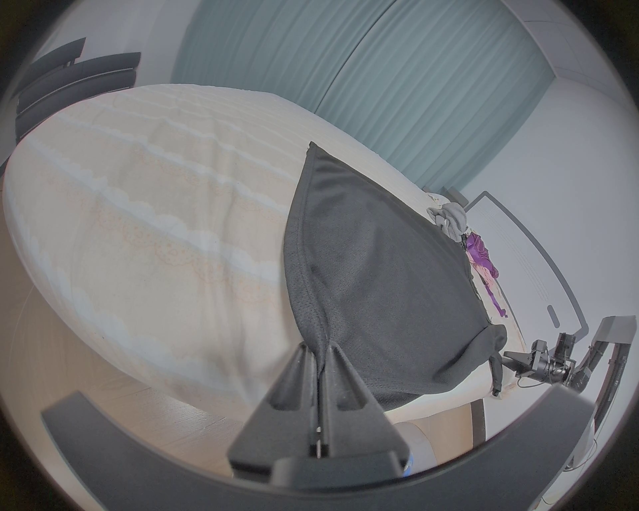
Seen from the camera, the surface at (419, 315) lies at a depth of 177 millimeters.
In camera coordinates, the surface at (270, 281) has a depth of 115 millimeters.
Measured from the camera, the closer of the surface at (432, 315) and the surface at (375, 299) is the surface at (375, 299).
